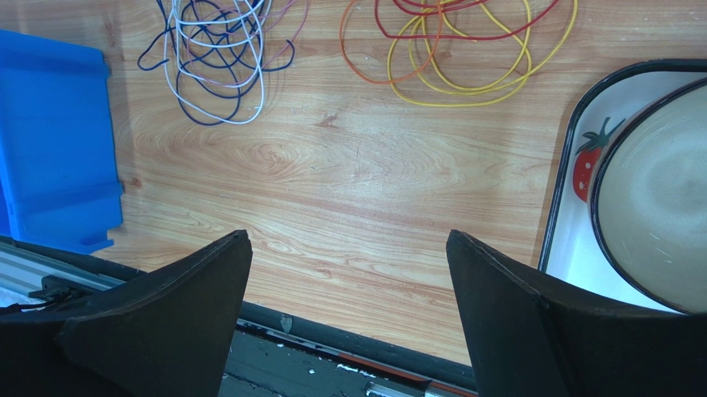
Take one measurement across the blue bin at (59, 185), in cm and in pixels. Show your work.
Physical span ≈ 21.5 cm
Opposite edges: (61, 42), (61, 249)
Span in the image = 249 - 42 = 207 px
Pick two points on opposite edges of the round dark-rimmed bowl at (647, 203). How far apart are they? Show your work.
Physical span ≈ 10.3 cm
Opposite edges: (647, 106), (647, 295)
Span in the image = 295 - 106 = 189 px
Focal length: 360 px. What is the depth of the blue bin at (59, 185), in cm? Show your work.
Depth = focal length × physical span / span in the image = 360 × 21.5 / 207 = 37.4 cm
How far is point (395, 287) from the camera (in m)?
0.326
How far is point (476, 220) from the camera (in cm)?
28.7
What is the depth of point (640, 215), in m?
0.230
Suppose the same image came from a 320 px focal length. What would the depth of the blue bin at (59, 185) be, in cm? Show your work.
Depth = focal length × physical span / span in the image = 320 × 21.5 / 207 = 33.2 cm
